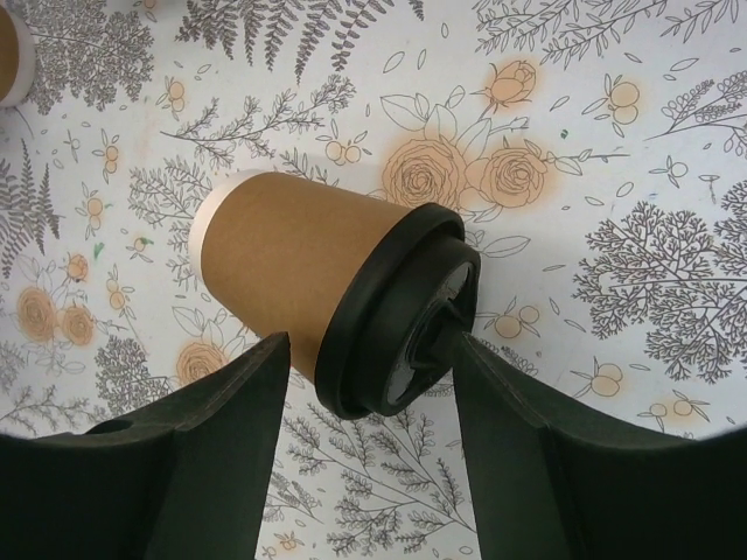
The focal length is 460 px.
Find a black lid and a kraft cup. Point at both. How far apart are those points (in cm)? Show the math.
Black lid: at (405, 308), depth ≈ 14.0 cm
Kraft cup: at (367, 279), depth ≈ 13.9 cm
Gap in the image plane ≈ 1.5 cm
Depth gap = 14.0 - 13.9 = 0.1 cm
Distance = √(gap in the image plane² + depth gap²) = √(1.5² + 0.1²) = 1.5 cm
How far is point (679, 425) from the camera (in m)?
0.190
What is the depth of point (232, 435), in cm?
9.1
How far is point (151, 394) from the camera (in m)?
0.292
